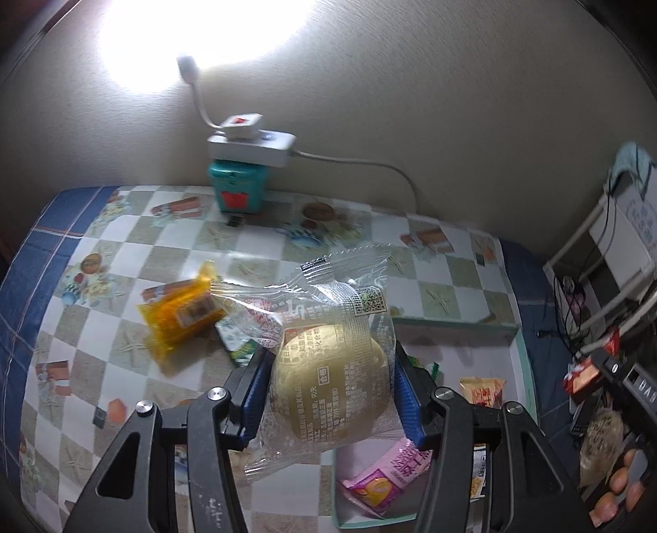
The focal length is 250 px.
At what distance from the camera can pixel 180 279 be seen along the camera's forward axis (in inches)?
11.52

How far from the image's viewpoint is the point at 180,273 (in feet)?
0.975

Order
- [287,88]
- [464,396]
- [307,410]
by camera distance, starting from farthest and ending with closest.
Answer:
1. [287,88]
2. [464,396]
3. [307,410]

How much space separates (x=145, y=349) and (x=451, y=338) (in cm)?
39.1

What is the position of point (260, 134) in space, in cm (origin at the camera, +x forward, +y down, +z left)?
(29.2, -20.1, 9.0)

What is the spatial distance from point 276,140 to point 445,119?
0.256 m

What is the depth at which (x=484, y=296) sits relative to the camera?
36.8cm

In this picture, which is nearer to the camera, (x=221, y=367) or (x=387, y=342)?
(x=387, y=342)

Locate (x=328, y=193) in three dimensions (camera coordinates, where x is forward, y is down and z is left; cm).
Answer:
(42.0, -15.4, -0.2)

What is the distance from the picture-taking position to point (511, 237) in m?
0.477

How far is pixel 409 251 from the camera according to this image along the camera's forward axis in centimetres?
39.0

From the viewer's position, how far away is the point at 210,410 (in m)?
0.065

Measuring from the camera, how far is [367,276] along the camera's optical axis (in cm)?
11.1

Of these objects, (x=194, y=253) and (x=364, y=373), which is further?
(x=194, y=253)

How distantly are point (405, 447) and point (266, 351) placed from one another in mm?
179

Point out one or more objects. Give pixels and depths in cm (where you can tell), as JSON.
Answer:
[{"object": "pink packet", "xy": [390, 480], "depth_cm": 16.9}, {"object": "small tan packet", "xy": [483, 390], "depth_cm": 23.8}, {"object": "teal box", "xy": [518, 349], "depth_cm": 30.2}, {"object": "teal container", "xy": [235, 187], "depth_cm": 32.3}, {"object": "clear wrapper", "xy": [329, 390]}, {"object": "checked tablecloth", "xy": [135, 263], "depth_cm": 29.0}]

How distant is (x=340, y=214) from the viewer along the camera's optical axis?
40.5 cm

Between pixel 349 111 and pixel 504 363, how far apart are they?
0.441 meters
